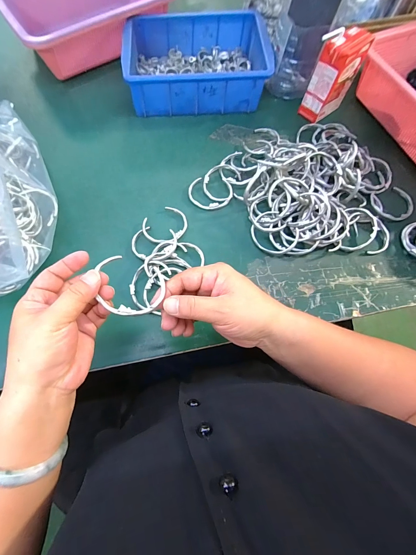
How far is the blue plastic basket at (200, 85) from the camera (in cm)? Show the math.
Endpoints: (122, 68), (275, 60)
Physical size ≈ 27.4 cm
Size in pixels = sqrt((275 - 122)^2 + (68 - 60)^2) = 153 px
Focal length ≈ 260 px
Distance = focal length * physical size / size in pixels = 260 * 27.4 / 153 = 46.6 cm
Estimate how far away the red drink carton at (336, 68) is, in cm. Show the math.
Endpoints: (354, 26), (310, 122)
Physical size ≈ 16.9 cm
Size in pixels = sqrt((354 - 310)^2 + (122 - 26)^2) = 106 px
Distance = focal length * physical size / size in pixels = 260 * 16.9 / 106 = 41.5 cm
